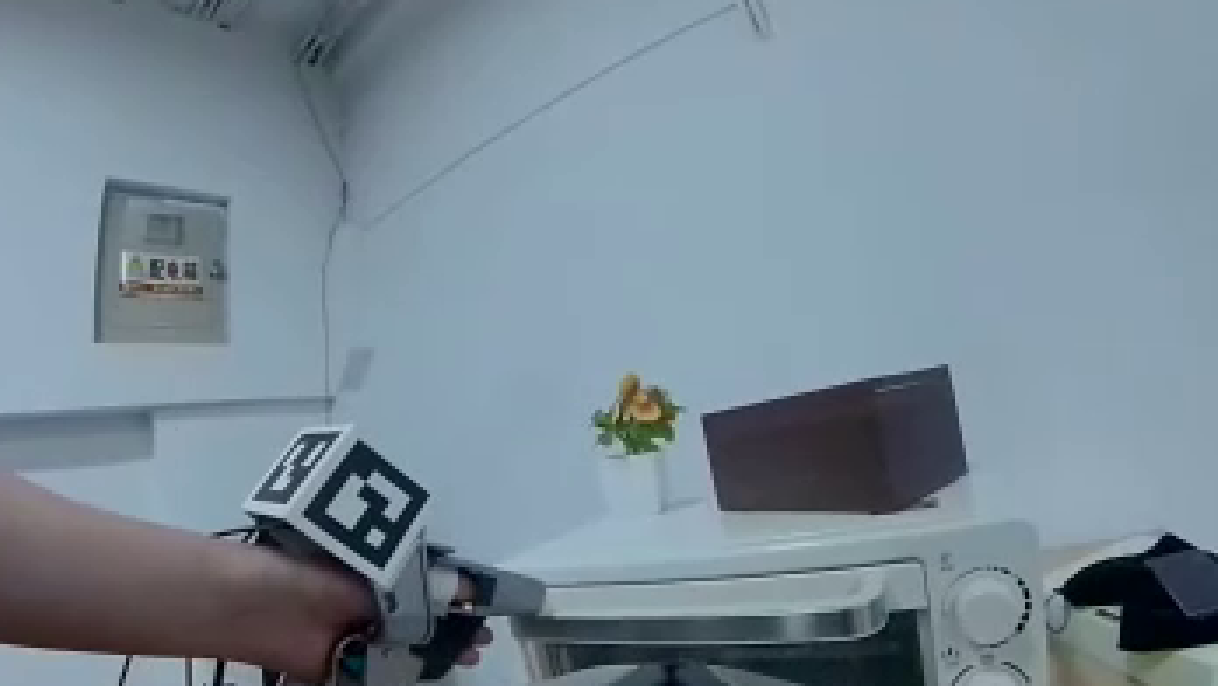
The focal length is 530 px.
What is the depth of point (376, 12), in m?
1.68
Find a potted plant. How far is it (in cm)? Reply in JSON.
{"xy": [635, 428], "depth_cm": 56.5}
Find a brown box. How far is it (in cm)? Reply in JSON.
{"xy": [862, 446], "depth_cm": 37.1}
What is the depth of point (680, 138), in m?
1.23
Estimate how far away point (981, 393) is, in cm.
97.2
